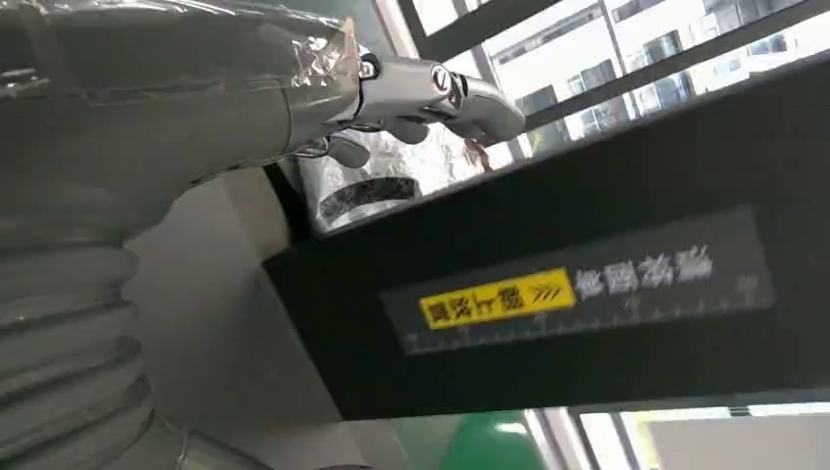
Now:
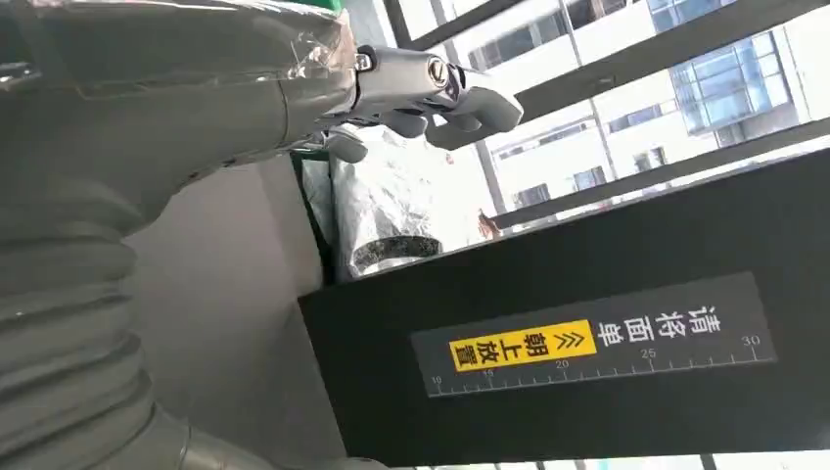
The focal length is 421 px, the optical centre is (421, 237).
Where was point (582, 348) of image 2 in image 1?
[560, 298]
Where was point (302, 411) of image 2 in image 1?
[283, 376]
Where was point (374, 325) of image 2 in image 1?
[343, 286]
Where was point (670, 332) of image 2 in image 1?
[656, 276]
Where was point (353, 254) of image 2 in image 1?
[320, 205]
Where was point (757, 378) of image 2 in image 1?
[752, 322]
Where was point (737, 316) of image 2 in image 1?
[732, 256]
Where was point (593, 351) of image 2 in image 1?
[572, 301]
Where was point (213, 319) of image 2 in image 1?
[164, 303]
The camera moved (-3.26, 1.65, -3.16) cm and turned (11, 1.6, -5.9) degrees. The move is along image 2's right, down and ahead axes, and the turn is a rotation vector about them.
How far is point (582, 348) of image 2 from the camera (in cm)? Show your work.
Same point in image 1: (560, 298)
Lens distortion: small
With the camera's turn undone = (560, 298) rotated by (-11, -1.6, 5.9) degrees = (542, 397)
Shift in y = 397 - 348 = 49 px
Pixels from centre = 397 - 237 = 160 px
Depth = (focal length * move down - pixels from centre * move ahead) / shift = (421 * 1.65 - 160 * (-3.16)) / 49 = (694.65 - (-505.6)) / 49 = 1200.25 / 49 = 24.5 cm
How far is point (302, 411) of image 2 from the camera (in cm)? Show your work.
Same point in image 1: (283, 376)
Lens distortion: small
With the camera's turn undone = (283, 376) rotated by (-11, -1.6, 5.9) degrees = (238, 457)
Shift in x = 238 - 302 = -64 px
Pixels from centre = 238 - 421 = -183 px
Depth = (focal length * move right - pixels from centre * move ahead) / shift = (421 * (-3.26) - (-183) * (-3.16)) / (-64) = (-1372.46 - 578.28) / (-64) = -1950.74 / (-64) = 30.5 cm
